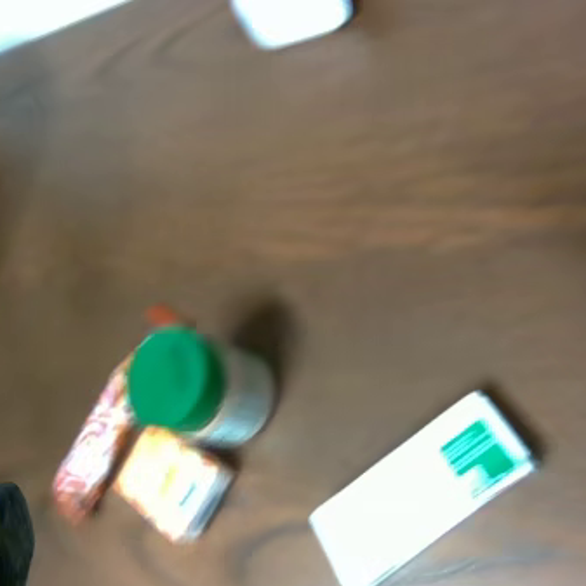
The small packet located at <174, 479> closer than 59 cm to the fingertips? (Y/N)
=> Y
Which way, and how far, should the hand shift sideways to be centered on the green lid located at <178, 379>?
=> Left 76 mm
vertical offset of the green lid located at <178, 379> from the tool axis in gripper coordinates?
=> Down 108 mm
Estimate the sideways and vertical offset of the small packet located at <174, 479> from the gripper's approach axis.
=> Left 90 mm, down 196 mm
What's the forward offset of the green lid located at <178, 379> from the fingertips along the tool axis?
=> 220 mm
